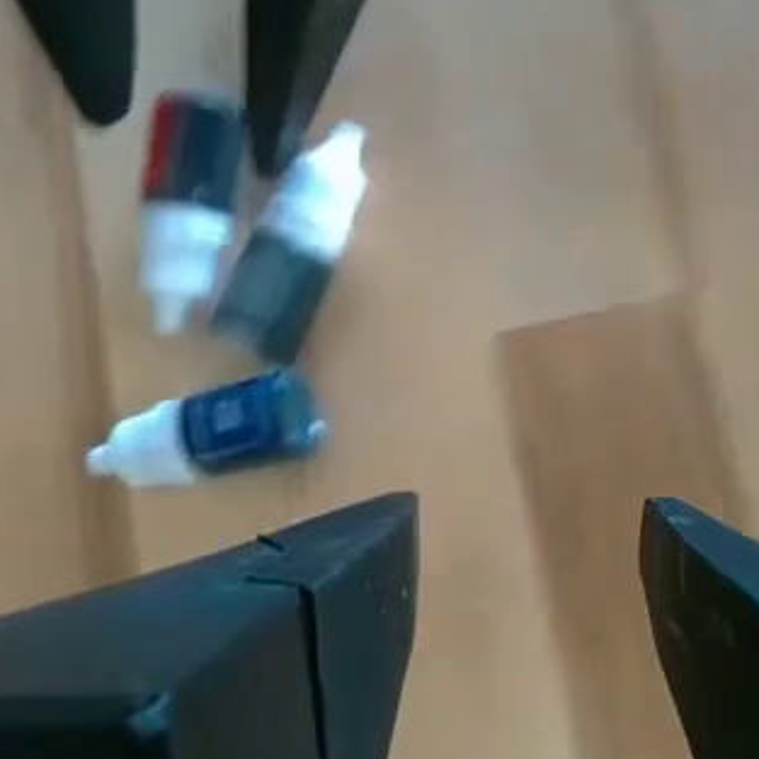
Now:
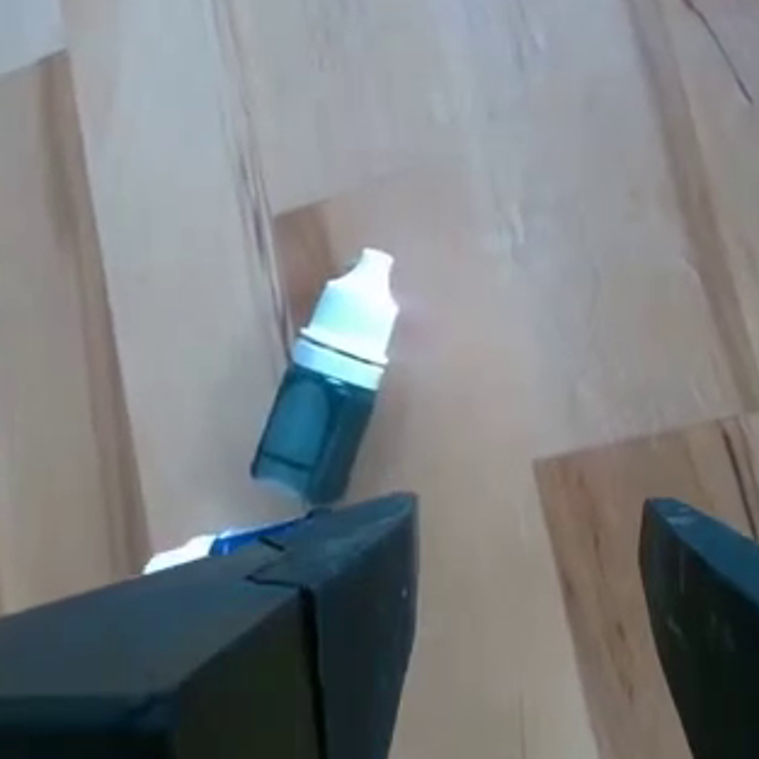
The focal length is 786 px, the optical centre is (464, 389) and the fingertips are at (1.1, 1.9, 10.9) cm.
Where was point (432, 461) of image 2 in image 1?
[390, 335]
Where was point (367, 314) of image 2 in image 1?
[336, 185]
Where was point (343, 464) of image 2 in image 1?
[299, 321]
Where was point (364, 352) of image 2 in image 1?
[330, 222]
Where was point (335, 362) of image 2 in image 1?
[301, 232]
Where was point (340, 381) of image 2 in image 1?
[303, 250]
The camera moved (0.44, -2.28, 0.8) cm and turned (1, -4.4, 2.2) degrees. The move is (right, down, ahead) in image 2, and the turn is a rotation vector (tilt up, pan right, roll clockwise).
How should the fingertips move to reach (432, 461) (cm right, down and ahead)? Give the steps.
In image 1: (390, 335)
Lens distortion: small
Corrected for the turn = (390, 335) rotated by (-1, 4.4, -2.2) degrees = (449, 351)
Parallax in y = 351 - 461 = -110 px
Pixels from centre = 351 - 389 = -38 px
Depth = (focal length · move down - pixels from centre · move ahead) / parallax = (786 · (-2.28) - (-38) · 0.8) / (-110) = (-1792.08 - (-30.4)) / (-110) = -1761.68 / (-110) = 16.0 cm
Right of the camera = (x - centre x) · depth / focal length = (432 - 464) · 16.0 / 786 = -0.7 cm
Down from the camera = (y - centre y) · depth / focal length = (461 - 389) · 16.0 / 786 = 1.5 cm
From the fingertips = (right, down, depth) - fingertips = (-0.7, 1.5, 16.0) - (1.1, 1.9, 10.9) = (-1.8, -0.4, 5.1) cm
Between the fingers? no
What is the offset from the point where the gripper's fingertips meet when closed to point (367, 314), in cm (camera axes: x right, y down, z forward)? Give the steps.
In image 1: (336, 185)
Lens distortion: small
Corrected for the turn = (336, 185) rotated by (-1, 4.4, -2.2) degrees = (390, 205)
Parallax in y = 205 - 314 = -109 px
Pixels from centre = 205 - 389 = -184 px
Depth = (focal length · move down - pixels from centre · move ahead) / parallax = (786 · (-2.28) - (-184) · 0.8) / (-109) = (-1792.08 - (-147.2)) / (-109) = -1644.88 / (-109) = 15.1 cm
Right of the camera = (x - centre x) · depth / focal length = (367 - 464) · 15.1 / 786 = -1.9 cm
Down from the camera = (y - centre y) · depth / focal length = (314 - 389) · 15.1 / 786 = -1.4 cm
From the fingertips = (right, down, depth) - fingertips = (-1.9, -1.4, 15.1) - (1.1, 1.9, 10.9) = (-3.0, -3.3, 4.2) cm
Between the fingers? no
